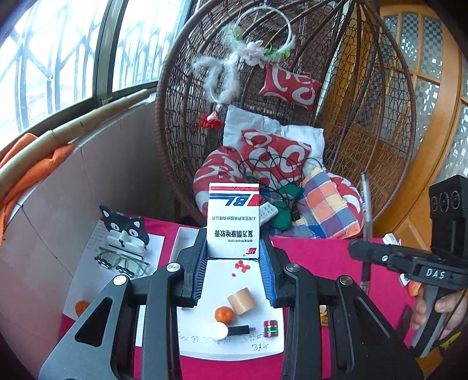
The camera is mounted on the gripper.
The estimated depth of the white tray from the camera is 0.39 m.
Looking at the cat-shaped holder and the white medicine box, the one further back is the cat-shaped holder.
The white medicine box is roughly 0.03 m across.
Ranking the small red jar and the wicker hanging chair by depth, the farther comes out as the wicker hanging chair.
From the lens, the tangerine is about 0.30 m away.
